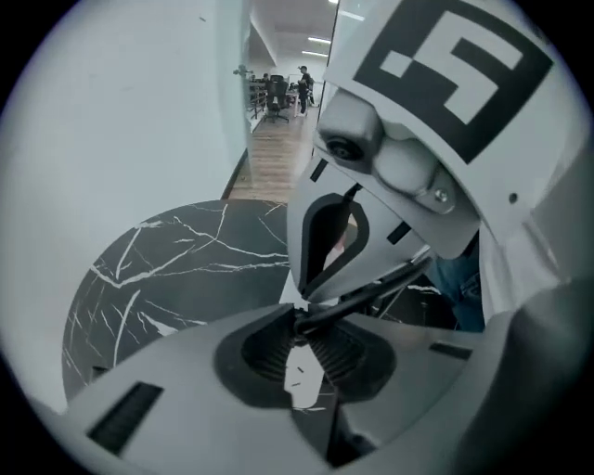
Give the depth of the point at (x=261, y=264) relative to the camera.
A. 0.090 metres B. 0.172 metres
B

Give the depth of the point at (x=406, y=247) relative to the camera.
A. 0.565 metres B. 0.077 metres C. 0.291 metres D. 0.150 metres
B

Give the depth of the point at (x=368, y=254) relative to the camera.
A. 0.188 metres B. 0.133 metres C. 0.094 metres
C

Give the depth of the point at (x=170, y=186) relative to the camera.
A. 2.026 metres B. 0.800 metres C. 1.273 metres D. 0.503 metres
D

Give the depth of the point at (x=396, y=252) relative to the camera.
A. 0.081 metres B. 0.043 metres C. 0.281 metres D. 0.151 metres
A

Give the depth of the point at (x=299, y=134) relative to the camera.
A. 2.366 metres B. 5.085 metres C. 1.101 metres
A

